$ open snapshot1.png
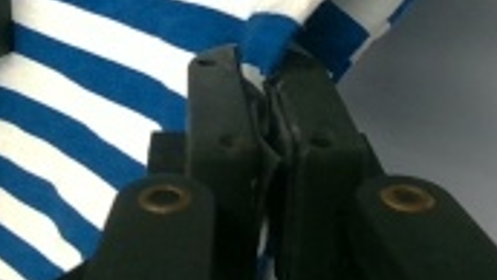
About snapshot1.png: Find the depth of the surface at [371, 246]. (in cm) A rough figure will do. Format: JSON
{"value_cm": 7}
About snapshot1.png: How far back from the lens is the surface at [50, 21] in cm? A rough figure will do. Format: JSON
{"value_cm": 15}
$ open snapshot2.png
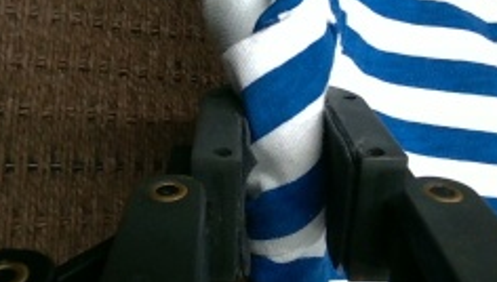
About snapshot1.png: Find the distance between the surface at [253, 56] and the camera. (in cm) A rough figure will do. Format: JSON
{"value_cm": 10}
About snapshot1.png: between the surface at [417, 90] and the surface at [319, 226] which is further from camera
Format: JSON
{"value": "surface at [417, 90]"}
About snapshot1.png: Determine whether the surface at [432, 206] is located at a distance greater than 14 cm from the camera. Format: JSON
{"value": false}
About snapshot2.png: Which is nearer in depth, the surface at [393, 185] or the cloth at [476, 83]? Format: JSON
{"value": "surface at [393, 185]"}
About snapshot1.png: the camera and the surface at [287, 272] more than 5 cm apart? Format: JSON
{"value": true}
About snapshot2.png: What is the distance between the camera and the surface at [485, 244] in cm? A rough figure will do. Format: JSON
{"value_cm": 6}
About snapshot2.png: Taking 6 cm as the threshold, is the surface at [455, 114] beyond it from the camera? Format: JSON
{"value": true}
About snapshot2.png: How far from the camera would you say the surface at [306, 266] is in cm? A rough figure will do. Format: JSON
{"value_cm": 9}
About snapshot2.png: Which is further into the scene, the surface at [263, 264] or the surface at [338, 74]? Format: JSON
{"value": "surface at [338, 74]"}
